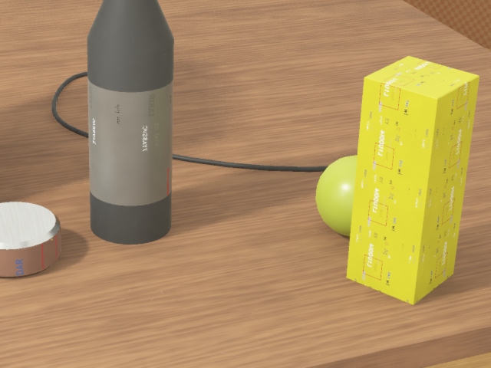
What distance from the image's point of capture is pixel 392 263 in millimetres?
1034

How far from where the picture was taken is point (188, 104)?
1.418 meters

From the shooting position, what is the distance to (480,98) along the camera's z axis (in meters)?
1.473

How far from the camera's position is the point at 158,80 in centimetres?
105.2

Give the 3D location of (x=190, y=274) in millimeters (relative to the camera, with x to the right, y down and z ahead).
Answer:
(-48, 80, 1067)

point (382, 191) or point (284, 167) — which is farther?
point (284, 167)

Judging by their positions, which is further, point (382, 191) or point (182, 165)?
point (182, 165)

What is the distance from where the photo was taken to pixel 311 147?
1.322 m

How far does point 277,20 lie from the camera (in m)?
1.710

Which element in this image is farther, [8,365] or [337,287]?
[337,287]

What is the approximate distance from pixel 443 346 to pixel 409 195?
128mm

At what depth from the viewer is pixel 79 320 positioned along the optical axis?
99.4 centimetres

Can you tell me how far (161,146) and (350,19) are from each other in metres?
0.711

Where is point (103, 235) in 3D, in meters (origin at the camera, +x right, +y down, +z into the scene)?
(-0.130, 0.048, 1.115)

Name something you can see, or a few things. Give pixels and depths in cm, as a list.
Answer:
- box [410, 176]: 99.2 cm

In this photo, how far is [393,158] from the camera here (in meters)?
0.997

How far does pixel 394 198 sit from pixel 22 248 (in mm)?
318

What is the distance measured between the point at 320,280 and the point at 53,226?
23.9cm
